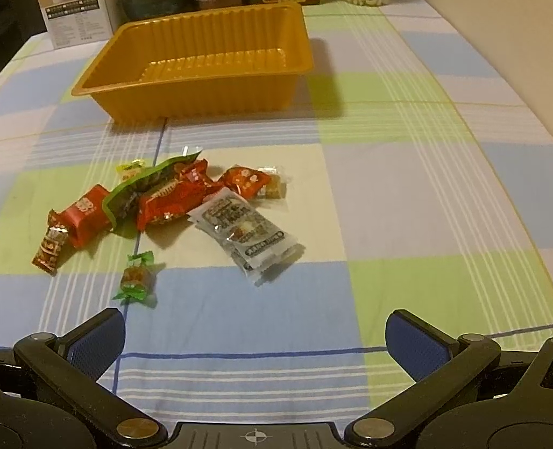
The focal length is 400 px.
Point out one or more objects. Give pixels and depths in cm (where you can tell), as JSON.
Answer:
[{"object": "small dark-red candy", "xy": [51, 247], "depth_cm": 31.2}, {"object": "green candy", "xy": [137, 278], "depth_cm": 29.3}, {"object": "clear silver pack", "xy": [248, 233]}, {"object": "empty orange tray", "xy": [196, 59], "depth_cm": 55.0}, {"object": "larger red pack", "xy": [169, 201], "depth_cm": 32.6}]

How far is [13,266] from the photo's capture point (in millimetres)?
319

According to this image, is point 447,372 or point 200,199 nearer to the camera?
point 447,372

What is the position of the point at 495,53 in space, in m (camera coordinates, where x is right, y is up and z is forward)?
(0.332, 0.253, 0.500)

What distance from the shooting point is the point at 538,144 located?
391mm

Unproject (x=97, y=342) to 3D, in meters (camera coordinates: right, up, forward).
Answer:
(-0.052, -0.035, 0.106)

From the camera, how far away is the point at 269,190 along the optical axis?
352 millimetres

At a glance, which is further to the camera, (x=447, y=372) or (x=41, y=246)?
(x=41, y=246)

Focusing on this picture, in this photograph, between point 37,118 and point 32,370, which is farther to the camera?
point 37,118

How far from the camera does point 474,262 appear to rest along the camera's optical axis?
0.300 metres

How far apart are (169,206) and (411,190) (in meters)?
0.216

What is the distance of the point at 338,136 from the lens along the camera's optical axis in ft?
1.348

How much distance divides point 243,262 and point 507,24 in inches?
19.35

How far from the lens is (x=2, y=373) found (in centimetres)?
7.1

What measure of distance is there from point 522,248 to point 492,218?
0.132 feet

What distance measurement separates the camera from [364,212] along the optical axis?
341 millimetres

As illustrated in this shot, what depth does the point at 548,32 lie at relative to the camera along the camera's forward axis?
1.201ft

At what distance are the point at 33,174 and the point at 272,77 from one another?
29.3cm
